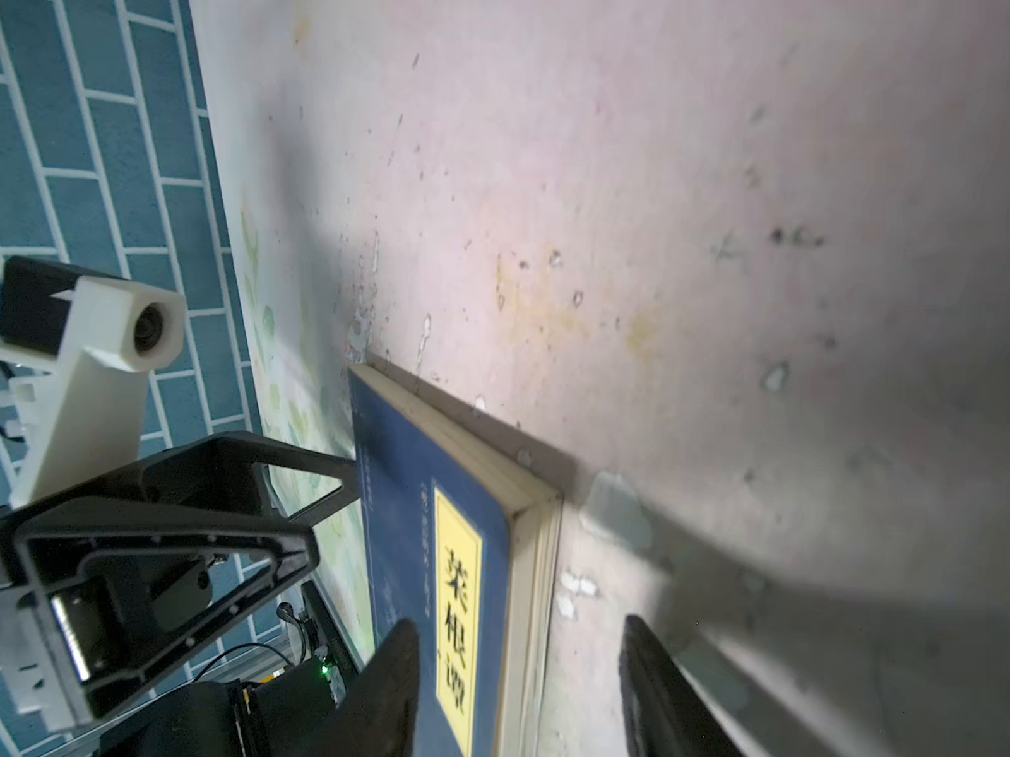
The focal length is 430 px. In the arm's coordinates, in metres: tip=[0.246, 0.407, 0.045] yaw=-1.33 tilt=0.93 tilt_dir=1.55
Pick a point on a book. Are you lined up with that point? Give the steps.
Book: at (461, 518)
Where the gripper would land if lowered straight down: (593, 586)
Error right in the image ≈ -0.034 m
Error up in the image ≈ 0.010 m
Image right, in the arm's axes = (cos(yaw), sin(yaw)) = (cos(-1.33), sin(-1.33)) = (0.238, -0.971)
Image up, in the arm's axes = (-sin(yaw), cos(yaw)) = (0.971, 0.238)
Move = error right × image right + error up × image up = -0.034 × (0.238, -0.971) + 0.010 × (0.971, 0.238) = (0.002, 0.035) m
Target = tip + move = (0.246, 0.407) + (0.002, 0.035) = (0.248, 0.442) m
Distance to move = √(0.002² + 0.035²) = 0.035 m
Lined up (within 0.02 m)? 0.035 ≥ 0.02, so no
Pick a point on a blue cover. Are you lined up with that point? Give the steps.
Blue cover: at (406, 463)
Where the gripper would land if lowered straight down: (593, 586)
Error right in the image ≈ -0.071 m
Error up in the image ≈ 0.012 m
Image right, in the arm's axes = (cos(yaw), sin(yaw)) = (cos(-1.33), sin(-1.33)) = (0.238, -0.971)
Image up, in the arm's axes = (-sin(yaw), cos(yaw)) = (0.971, 0.238)
Move = error right × image right + error up × image up = -0.071 × (0.238, -0.971) + 0.012 × (0.971, 0.238) = (-0.005, 0.072) m
Target = tip + move = (0.246, 0.407) + (-0.005, 0.072) = (0.241, 0.479) m
Distance to move = √((-0.005)² + 0.072²) = 0.072 m
Lined up (within 0.02 m)? 0.072 ≥ 0.02, so no
